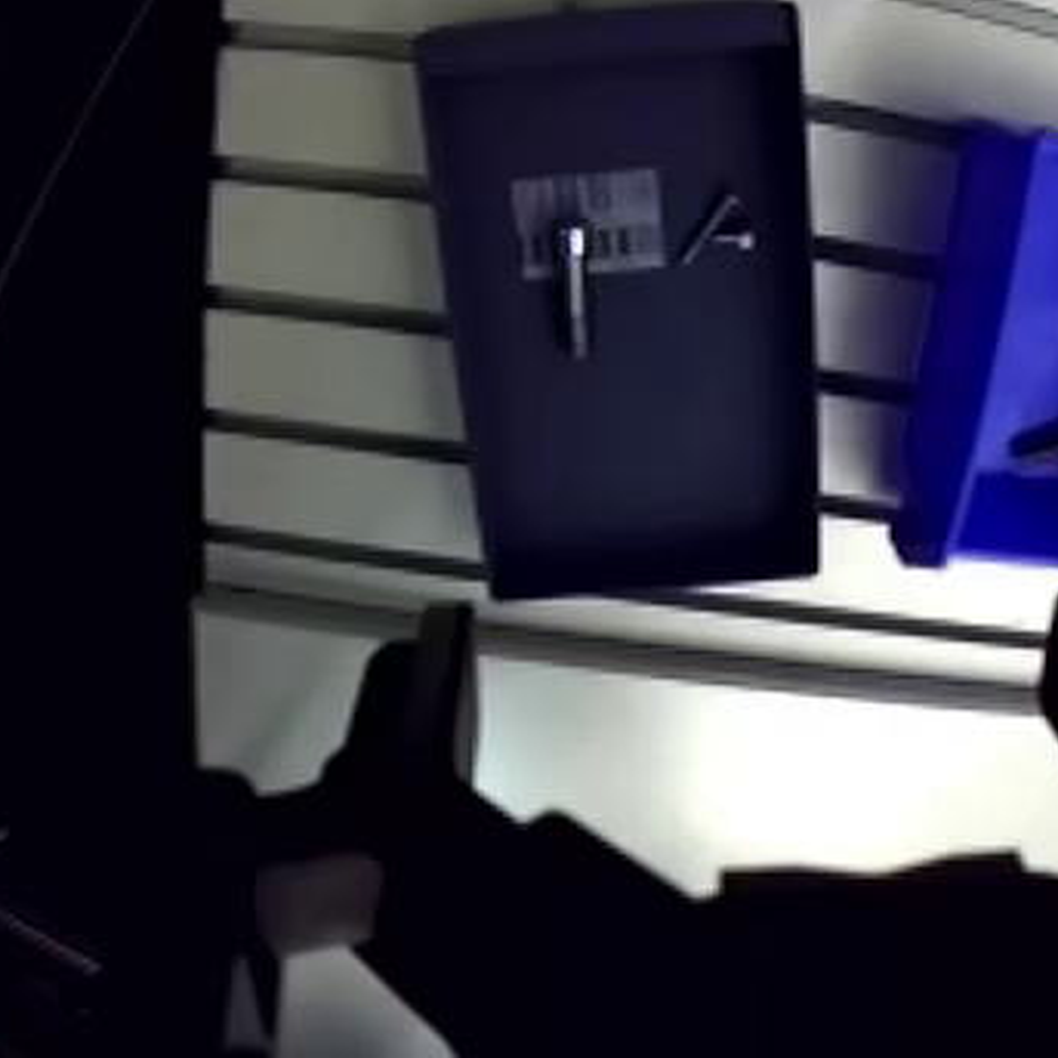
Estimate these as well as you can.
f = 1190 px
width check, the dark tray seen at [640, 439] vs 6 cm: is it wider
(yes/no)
yes

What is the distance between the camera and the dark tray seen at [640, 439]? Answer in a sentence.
I'd say 44.3 cm.

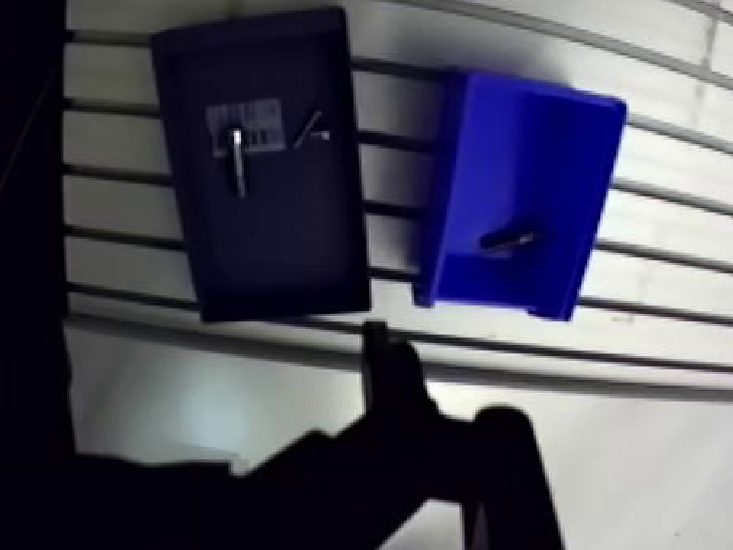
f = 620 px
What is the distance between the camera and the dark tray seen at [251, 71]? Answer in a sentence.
I'd say 39.3 cm.

